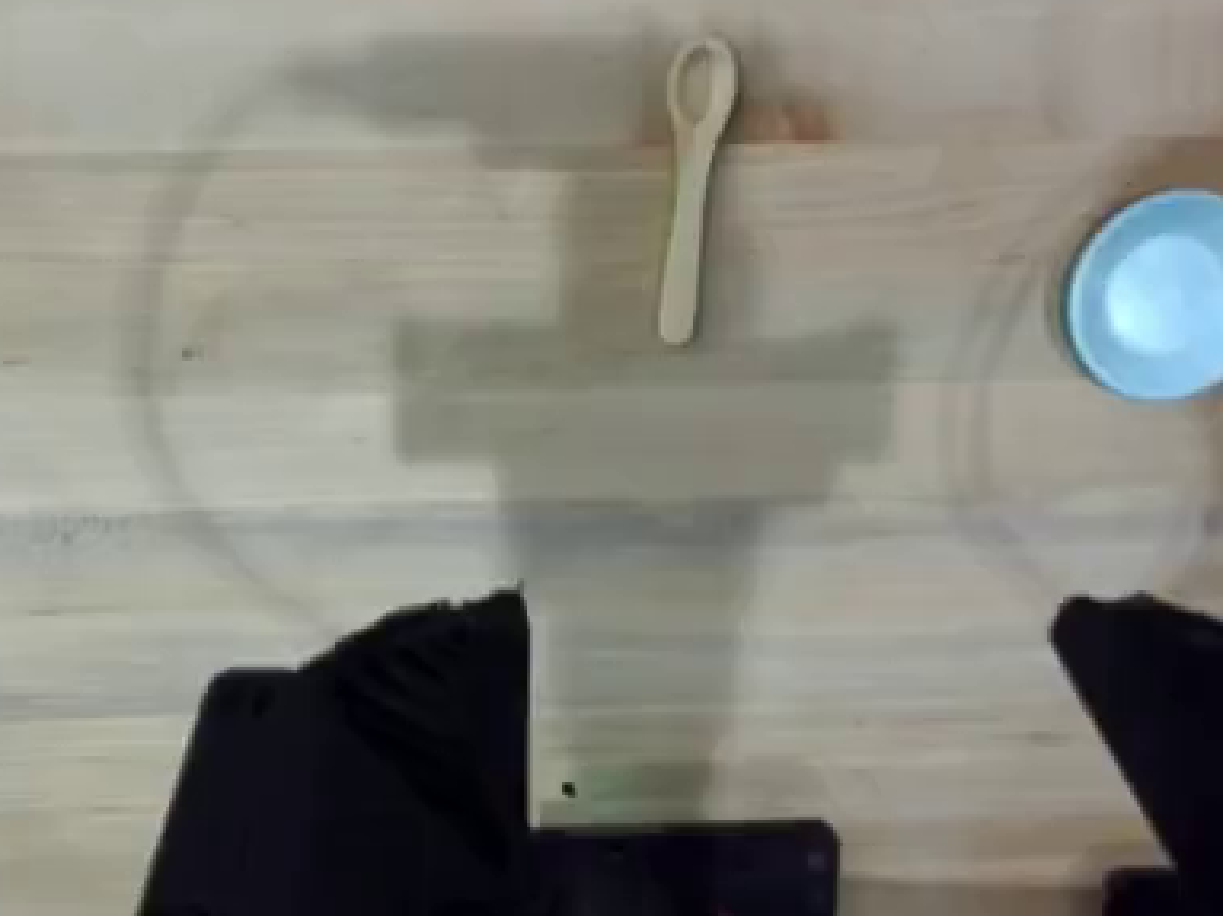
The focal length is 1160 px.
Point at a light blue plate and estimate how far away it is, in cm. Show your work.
Pixel: (1173, 269)
Edges: (1171, 193), (1171, 397)
Span in the image = 397 − 193 = 204 px
Physical span ≈ 7.8 cm
Depth = focal length × physical span ÷ span in the image = 1160 × 7.8 ÷ 204 = 44.4 cm
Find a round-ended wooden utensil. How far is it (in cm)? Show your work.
Pixel: (707, 62)
Edges: (691, 340), (704, 40)
Span in the image = √((704 − 691)² + (340 − 40)²) = 300 px
Physical span ≈ 10.8 cm
Depth = focal length × physical span ÷ span in the image = 1160 × 10.8 ÷ 300 = 41.8 cm
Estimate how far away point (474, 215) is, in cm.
44.0
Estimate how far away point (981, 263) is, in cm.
45.1
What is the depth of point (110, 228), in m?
0.437
